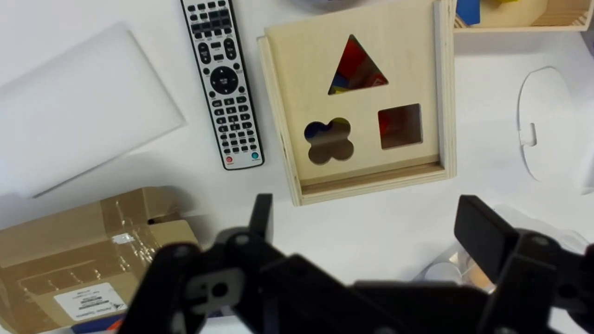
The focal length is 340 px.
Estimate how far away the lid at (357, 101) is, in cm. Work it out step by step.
Physical size ~ 14.0 cm
Edges: (273, 117), (454, 84)
Apparent size = sqrt((454 - 273)**2 + (117 - 84)**2) = 184 px
Distance = focal length * physical size / apparent size = 340 * 14.0 / 184 = 25.9 cm
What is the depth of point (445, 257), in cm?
48.7
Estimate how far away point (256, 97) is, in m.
0.396
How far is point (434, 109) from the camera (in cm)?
27.4
